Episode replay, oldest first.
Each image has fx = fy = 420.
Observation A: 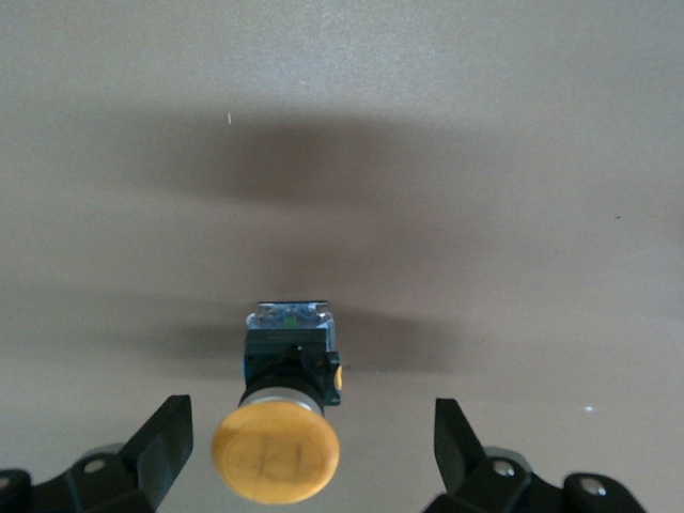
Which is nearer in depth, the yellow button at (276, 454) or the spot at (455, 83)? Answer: the yellow button at (276, 454)
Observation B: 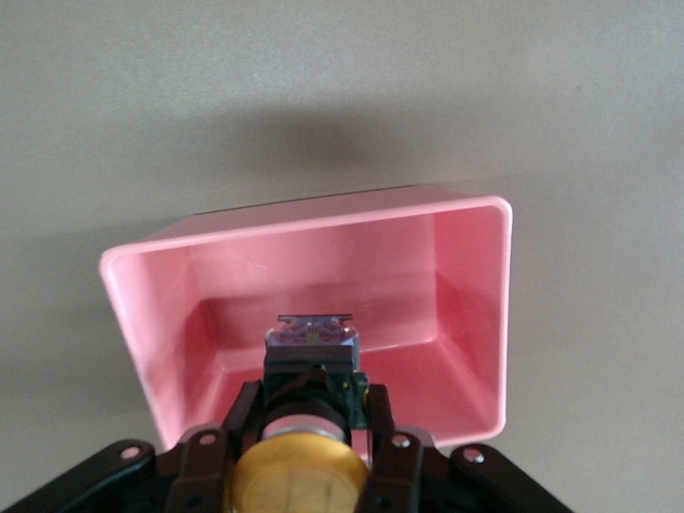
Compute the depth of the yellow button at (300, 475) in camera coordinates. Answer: roughly 10.8 centimeters
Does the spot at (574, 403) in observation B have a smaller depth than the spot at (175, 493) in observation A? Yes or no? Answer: no
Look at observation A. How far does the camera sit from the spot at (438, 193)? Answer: roughly 17.7 centimeters
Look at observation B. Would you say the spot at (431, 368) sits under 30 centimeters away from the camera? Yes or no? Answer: yes
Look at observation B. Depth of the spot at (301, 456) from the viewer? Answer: roughly 10.8 centimeters
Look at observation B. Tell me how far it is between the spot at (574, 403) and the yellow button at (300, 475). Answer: roughly 24.4 centimeters
